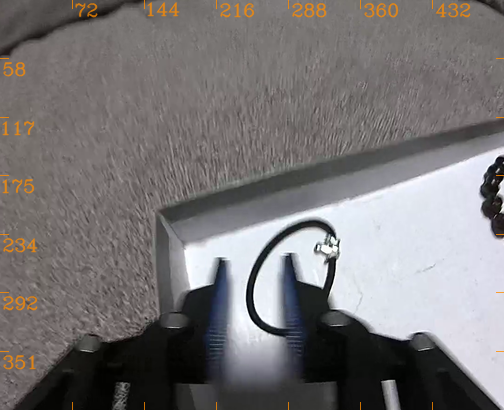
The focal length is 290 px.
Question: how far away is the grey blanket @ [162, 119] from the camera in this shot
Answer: 8.1 inches

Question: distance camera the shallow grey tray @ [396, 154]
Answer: 5.5 inches

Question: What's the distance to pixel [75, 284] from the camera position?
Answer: 5.7 inches

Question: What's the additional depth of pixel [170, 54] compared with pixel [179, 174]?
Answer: 3.2 inches

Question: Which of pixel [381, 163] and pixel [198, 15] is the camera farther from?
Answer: pixel [198, 15]

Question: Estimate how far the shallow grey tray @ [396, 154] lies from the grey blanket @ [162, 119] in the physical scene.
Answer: 6.5 inches

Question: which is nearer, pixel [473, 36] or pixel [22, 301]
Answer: pixel [22, 301]

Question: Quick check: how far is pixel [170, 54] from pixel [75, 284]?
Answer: 9.2 inches

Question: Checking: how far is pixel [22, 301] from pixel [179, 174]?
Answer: 5.6 inches

